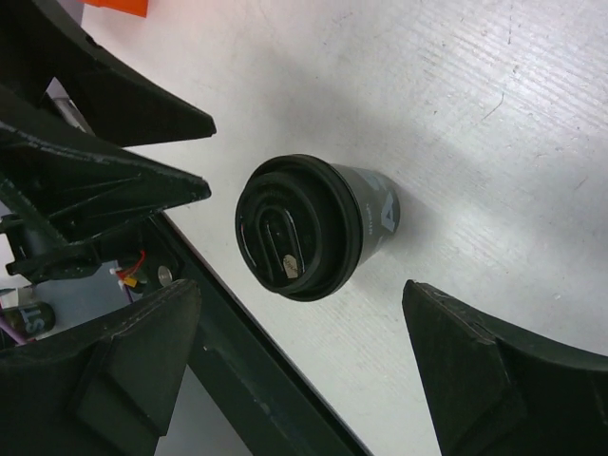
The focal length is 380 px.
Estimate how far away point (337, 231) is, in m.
0.202
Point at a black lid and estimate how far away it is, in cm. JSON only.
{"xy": [296, 209], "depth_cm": 20.5}
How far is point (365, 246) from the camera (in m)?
0.216
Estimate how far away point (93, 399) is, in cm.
7.7
